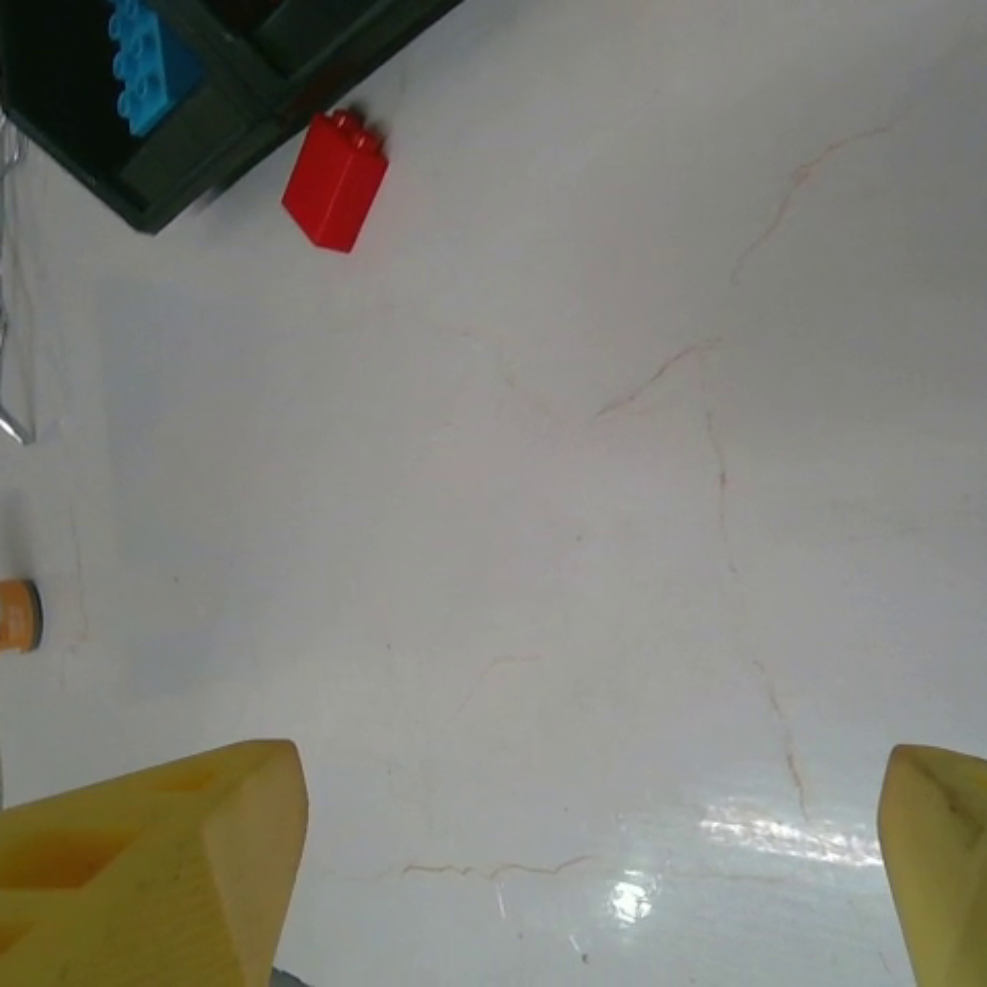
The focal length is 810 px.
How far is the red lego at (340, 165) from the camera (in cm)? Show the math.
True size ~ 4.7 cm
Endpoints: (311, 238), (360, 118)
Size in the image = sqrt((360 - 311)**2 + (238 - 118)**2) = 130 px
Distance = focal length * true size / size in the image = 810 * 4.7 / 130 = 29.3 cm
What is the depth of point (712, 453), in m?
0.21
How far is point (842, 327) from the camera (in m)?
0.19
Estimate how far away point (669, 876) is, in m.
0.22
